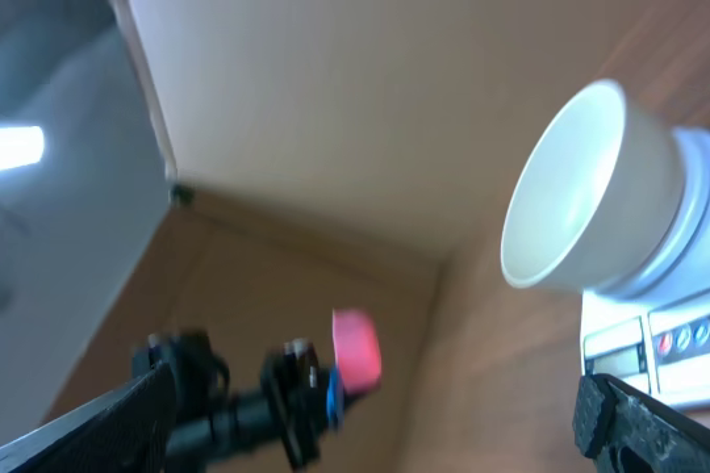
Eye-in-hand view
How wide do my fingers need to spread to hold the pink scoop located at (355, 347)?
Approx. 37 mm.
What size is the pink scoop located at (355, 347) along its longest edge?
Approx. 74 mm.
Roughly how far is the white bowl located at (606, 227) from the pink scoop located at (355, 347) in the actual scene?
Approx. 224 mm.
